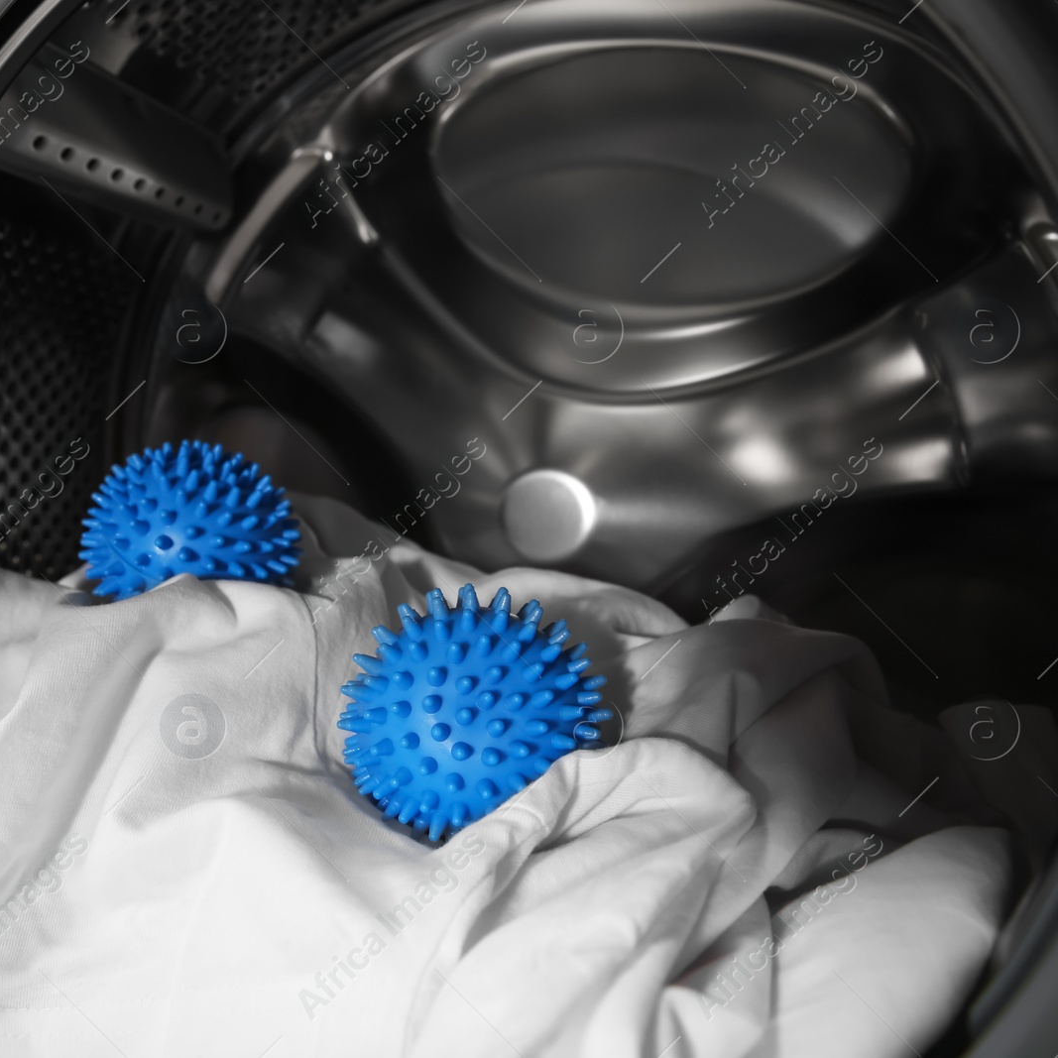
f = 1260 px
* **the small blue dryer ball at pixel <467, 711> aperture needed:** 67 mm.
